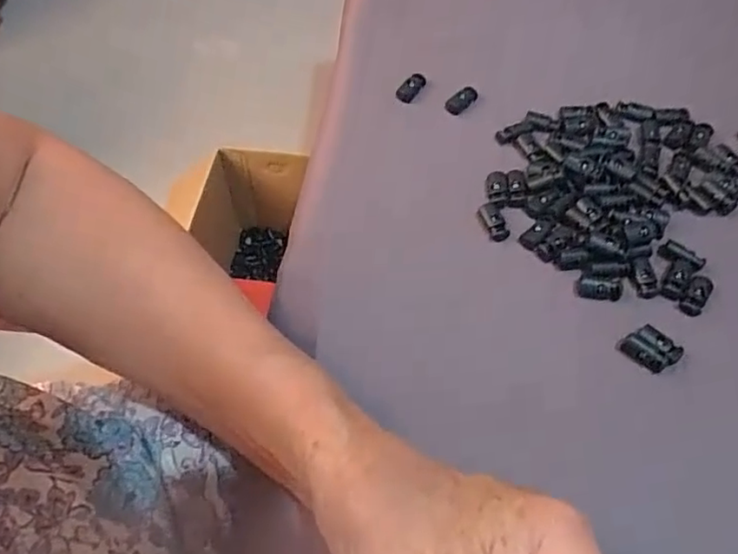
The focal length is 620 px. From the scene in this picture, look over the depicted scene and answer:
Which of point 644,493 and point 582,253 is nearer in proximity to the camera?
point 582,253

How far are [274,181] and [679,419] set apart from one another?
1.922 ft

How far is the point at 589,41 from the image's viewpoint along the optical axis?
2.081 ft

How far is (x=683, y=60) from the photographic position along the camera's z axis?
65.6 centimetres

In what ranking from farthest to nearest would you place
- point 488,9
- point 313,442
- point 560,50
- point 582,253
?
point 560,50, point 488,9, point 582,253, point 313,442

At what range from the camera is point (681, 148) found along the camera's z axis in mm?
356

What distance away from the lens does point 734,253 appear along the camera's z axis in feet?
1.831

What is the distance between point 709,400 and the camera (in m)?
0.604

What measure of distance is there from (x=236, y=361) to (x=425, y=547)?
0.321ft

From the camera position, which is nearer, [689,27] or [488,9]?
[488,9]

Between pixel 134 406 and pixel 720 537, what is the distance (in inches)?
23.33

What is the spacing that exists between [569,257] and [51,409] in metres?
0.277

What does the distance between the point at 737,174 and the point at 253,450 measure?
0.302 metres

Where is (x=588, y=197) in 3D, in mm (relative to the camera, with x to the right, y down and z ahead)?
(119, -43, 336)

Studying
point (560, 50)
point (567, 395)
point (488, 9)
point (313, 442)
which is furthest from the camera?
point (560, 50)

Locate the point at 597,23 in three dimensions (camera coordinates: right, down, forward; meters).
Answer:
(0.229, -0.254, 0.616)

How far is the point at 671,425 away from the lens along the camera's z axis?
2.026ft

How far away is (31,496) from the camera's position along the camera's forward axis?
25.0 centimetres

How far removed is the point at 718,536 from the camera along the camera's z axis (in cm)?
62.4

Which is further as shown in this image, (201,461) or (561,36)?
(561,36)

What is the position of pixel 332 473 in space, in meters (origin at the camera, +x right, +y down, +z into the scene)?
(-0.013, 0.067, 0.211)

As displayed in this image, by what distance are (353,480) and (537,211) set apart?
193 millimetres

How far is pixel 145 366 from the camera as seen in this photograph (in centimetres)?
26.4
